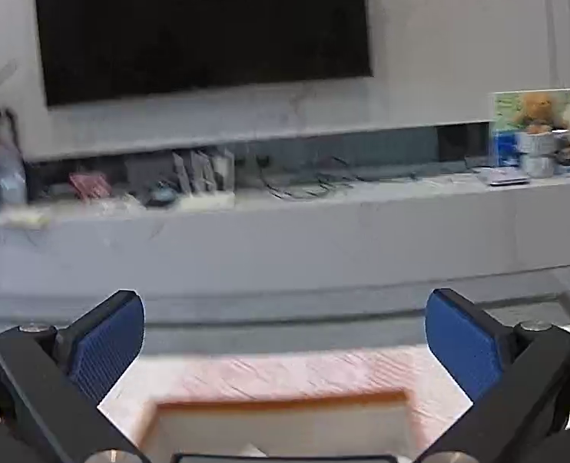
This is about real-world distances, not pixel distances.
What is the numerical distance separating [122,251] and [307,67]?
36.62 inches

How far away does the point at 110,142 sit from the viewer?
85.40 inches

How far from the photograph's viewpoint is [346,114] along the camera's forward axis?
6.758 ft

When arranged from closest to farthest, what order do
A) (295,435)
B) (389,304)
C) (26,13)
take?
(295,435) < (389,304) < (26,13)

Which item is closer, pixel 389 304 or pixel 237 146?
pixel 389 304

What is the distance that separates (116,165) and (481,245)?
4.645 feet

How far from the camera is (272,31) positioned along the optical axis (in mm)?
1889

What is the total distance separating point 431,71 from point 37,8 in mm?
1511

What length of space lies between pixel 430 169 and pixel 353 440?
1.740m

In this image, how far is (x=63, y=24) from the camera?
1939 millimetres

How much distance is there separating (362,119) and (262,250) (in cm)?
60.2

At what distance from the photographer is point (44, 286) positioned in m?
2.105

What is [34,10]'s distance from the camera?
1928mm

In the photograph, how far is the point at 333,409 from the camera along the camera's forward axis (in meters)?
0.471

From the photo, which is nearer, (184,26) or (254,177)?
(184,26)

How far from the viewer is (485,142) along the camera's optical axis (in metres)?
2.060

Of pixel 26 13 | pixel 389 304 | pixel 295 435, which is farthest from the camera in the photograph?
pixel 26 13

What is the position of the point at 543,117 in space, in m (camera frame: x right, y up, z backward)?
(0.952, 0.398, -1.928)

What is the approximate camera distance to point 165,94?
1.999 meters

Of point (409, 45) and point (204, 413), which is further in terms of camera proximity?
point (409, 45)

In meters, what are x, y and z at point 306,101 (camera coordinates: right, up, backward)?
(0.077, 0.472, -2.055)

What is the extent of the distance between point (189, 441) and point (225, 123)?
68.00 inches

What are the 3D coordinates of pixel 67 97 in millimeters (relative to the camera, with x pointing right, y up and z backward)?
(-832, 497, -2031)
